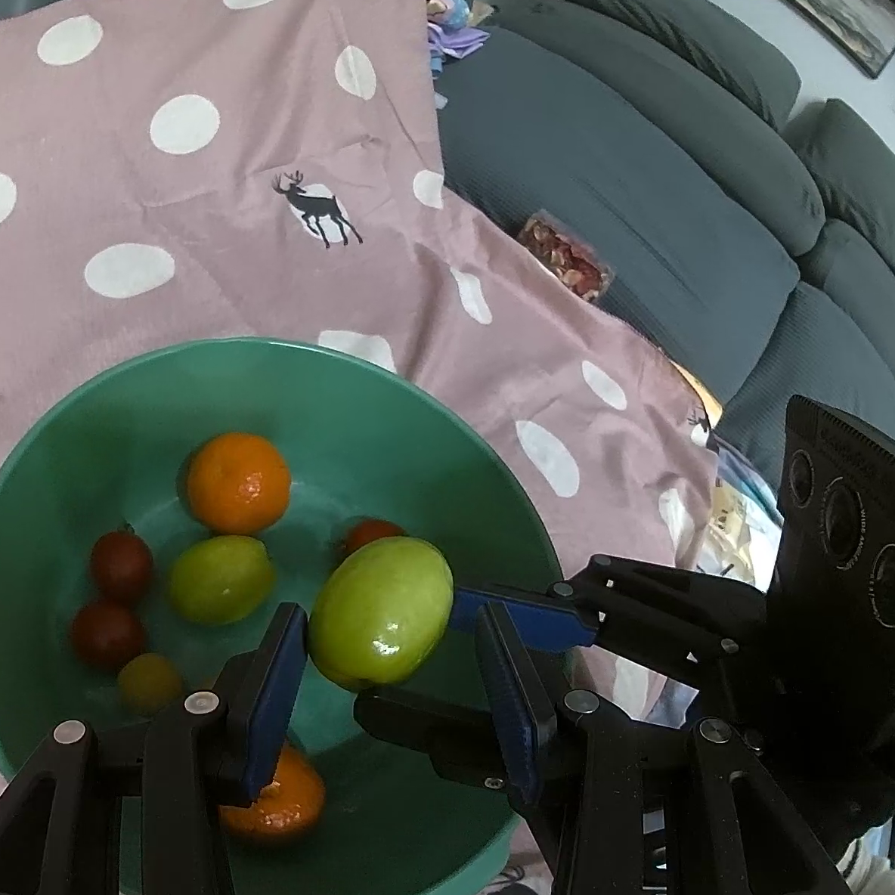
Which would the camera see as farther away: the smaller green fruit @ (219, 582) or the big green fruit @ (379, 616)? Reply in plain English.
Of the smaller green fruit @ (219, 582) and the big green fruit @ (379, 616), the one with the larger depth is the smaller green fruit.
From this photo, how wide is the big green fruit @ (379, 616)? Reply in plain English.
The breadth of the big green fruit @ (379, 616) is about 32 millimetres.
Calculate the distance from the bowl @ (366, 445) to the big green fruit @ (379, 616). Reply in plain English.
Going straight from the bowl @ (366, 445) to the big green fruit @ (379, 616) covers 117 millimetres.
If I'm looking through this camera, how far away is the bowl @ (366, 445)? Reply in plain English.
The camera sees the bowl @ (366, 445) at a depth of 213 millimetres.
